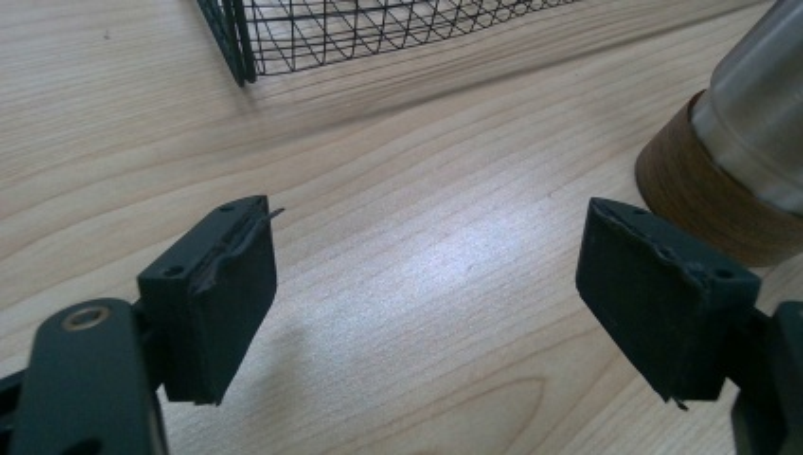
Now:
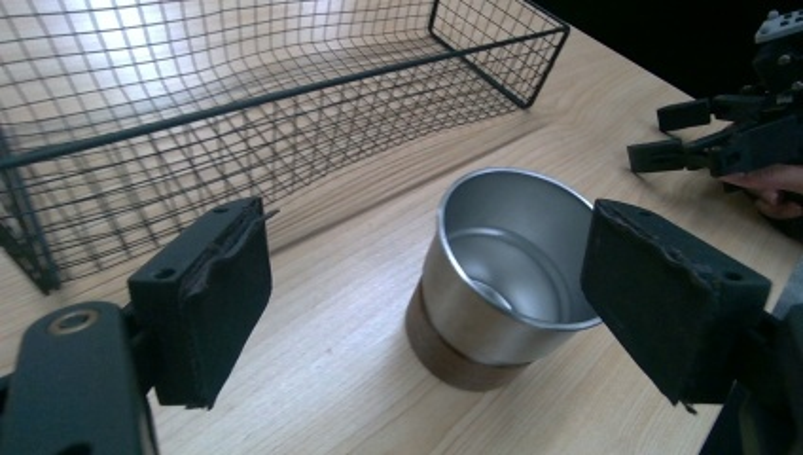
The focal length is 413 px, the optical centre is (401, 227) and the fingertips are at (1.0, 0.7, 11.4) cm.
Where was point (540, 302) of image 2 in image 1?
out of view
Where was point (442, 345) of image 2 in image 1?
[714, 171]
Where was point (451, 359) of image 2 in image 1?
[728, 195]
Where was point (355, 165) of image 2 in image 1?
[549, 13]
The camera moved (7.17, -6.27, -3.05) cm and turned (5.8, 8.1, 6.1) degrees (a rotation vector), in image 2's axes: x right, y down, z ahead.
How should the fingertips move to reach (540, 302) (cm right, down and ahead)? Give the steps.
Match in image 1: out of view, so can't triangulate
Depth ≈ 21.6 cm
Right of the camera = (x - centre x) · depth / focal length = (540 - 401) · 21.6 / 413 = 7.3 cm
Down from the camera = (y - centre y) · depth / focal length = (302 - 227) · 21.6 / 413 = 3.9 cm
From the fingertips = (right, down, depth) - fingertips = (7.3, 3.9, 21.6) - (1.0, 0.7, 11.4) = (6.3, 3.2, 10.2) cm
Between the fingers? no
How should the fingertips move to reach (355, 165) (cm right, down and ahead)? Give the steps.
Match in image 1: (549, 13)
Lens distortion: small
Corrected for the turn = (549, 13) rotated by (-5.8, -8.1, -6.1) degrees = (462, 60)
Disparity in x = 462 - 355 = 107 px
Pixels from centre = 462 - 401 = 61 px
Depth = (focal length · move right - pixels from centre · move ahead) / disparity = (413 · 7.17 - 61 · (-3.05)) / 107 = (2961.21 - (-186.05)) / 107 = 3147.26 / 107 = 29.4 cm
Right of the camera = (x - centre x) · depth / focal length = (355 - 401) · 29.4 / 413 = -3.3 cm
Down from the camera = (y - centre y) · depth / focal length = (165 - 227) · 29.4 / 413 = -4.4 cm
From the fingertips = (right, down, depth) - fingertips = (-3.3, -4.4, 29.4) - (1.0, 0.7, 11.4) = (-4.3, -5.1, 18.0) cm
Between the fingers? no
